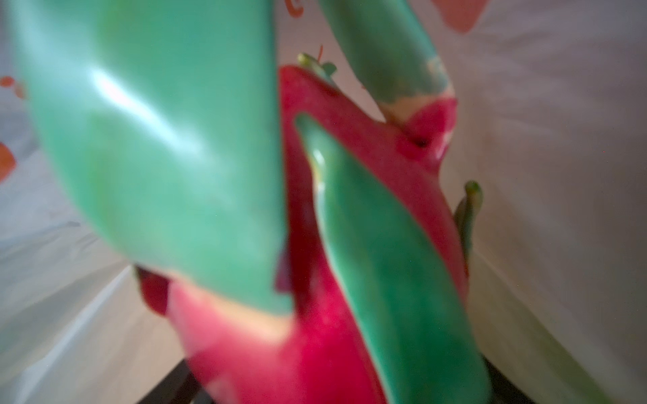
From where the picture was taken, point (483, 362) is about 6.9 cm away.
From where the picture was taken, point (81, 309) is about 29.9 cm away.
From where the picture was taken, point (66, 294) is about 31.4 cm away.
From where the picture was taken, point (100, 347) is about 26.8 cm away.
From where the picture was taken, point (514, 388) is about 6.6 cm away.
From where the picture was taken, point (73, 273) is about 33.0 cm away.
